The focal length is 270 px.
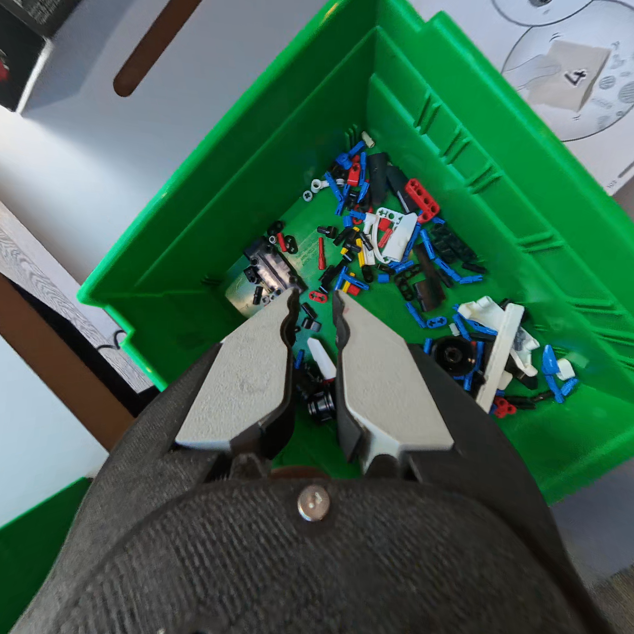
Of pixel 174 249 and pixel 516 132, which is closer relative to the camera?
pixel 516 132

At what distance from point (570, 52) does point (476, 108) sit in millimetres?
138

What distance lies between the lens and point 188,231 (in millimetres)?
157

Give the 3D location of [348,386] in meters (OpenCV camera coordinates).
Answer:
(0.009, 0.020, 0.078)

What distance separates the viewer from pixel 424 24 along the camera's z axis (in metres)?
0.114

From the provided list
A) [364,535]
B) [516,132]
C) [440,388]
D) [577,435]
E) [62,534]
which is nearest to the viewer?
[364,535]

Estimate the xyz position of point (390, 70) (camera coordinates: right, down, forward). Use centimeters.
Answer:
(4.0, -13.3, 14.4)

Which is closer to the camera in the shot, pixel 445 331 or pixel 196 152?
pixel 196 152

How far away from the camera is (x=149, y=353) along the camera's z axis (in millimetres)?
148

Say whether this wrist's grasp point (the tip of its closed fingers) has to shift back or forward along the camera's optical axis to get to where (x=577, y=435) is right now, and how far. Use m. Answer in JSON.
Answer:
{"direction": "forward", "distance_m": 0.033}

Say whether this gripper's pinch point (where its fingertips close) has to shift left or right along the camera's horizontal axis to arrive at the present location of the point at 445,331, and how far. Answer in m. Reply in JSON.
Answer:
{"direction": "right", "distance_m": 0.105}

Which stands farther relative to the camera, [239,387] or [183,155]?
[183,155]

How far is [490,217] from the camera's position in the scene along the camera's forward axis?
15.9cm

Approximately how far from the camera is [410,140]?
0.169 meters

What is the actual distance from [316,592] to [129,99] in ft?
1.096

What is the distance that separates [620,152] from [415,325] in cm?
16.8

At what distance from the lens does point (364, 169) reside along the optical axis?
205mm

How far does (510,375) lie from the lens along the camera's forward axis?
0.208m

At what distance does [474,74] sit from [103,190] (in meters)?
0.288

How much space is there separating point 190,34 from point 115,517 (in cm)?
31.9

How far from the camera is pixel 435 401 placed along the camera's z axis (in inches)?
2.91

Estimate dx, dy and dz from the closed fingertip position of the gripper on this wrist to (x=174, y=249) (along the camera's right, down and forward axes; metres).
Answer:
(-0.087, -0.026, 0.010)

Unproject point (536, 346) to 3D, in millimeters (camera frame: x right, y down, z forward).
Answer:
(166, 22, 201)

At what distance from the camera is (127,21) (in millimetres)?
219

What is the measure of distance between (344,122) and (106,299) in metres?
0.183

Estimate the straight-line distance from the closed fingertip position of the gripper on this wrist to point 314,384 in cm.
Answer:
9.5

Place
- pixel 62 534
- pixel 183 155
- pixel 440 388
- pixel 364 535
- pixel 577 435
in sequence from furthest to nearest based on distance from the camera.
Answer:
pixel 183 155 > pixel 577 435 > pixel 62 534 > pixel 440 388 > pixel 364 535
